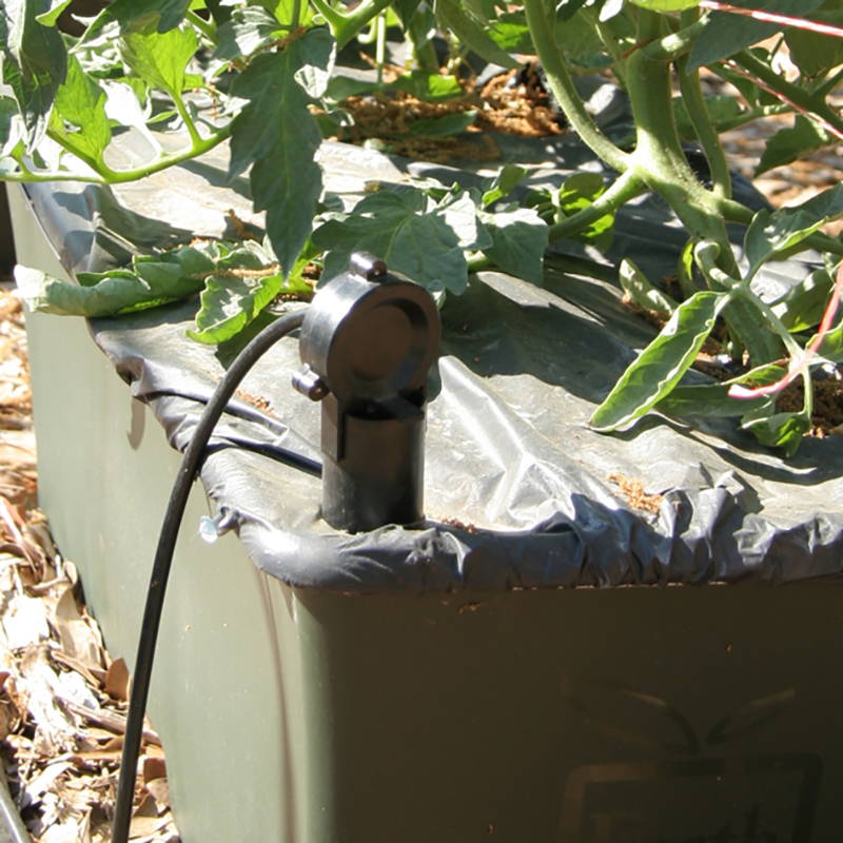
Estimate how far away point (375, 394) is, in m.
0.867
